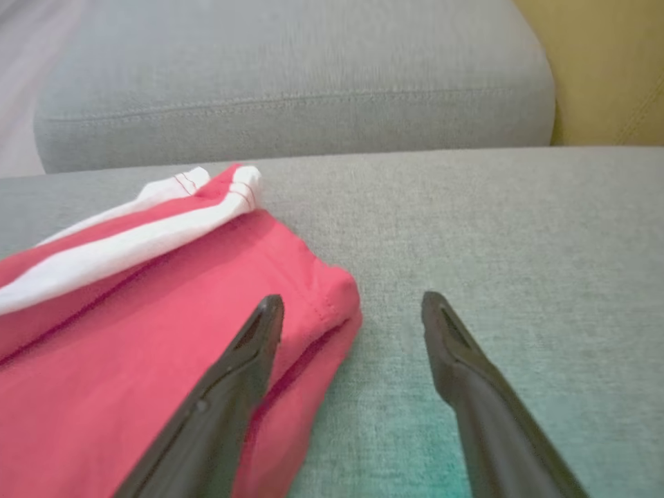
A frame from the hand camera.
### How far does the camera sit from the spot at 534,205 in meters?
0.178 meters

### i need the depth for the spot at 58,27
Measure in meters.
1.290 meters

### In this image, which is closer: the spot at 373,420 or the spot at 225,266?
the spot at 373,420

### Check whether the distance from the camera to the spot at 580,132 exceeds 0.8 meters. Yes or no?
no

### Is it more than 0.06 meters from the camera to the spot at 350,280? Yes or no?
yes

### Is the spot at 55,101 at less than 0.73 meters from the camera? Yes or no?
yes

